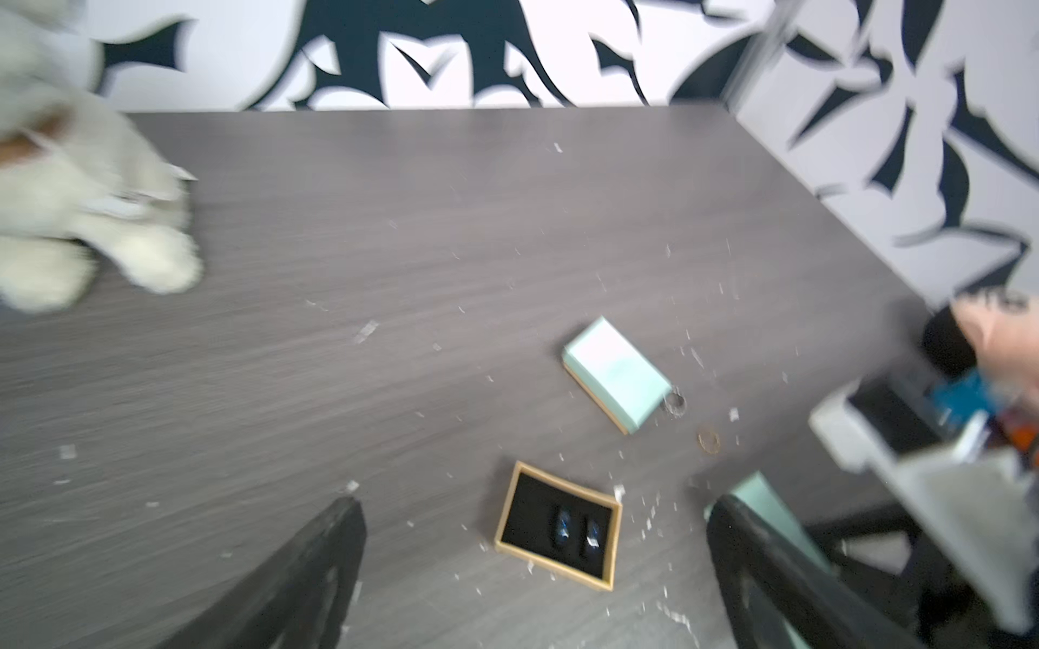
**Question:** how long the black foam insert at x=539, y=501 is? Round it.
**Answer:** 0.07 meters end to end.

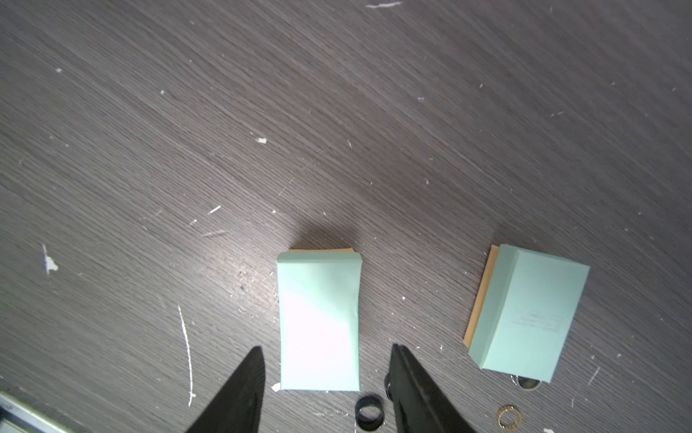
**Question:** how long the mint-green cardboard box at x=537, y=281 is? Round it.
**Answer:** 0.08 meters end to end.

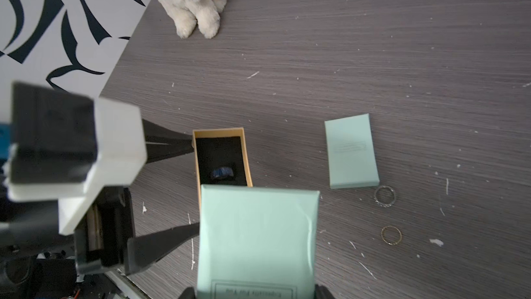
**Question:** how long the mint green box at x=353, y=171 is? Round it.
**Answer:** 0.08 meters end to end.

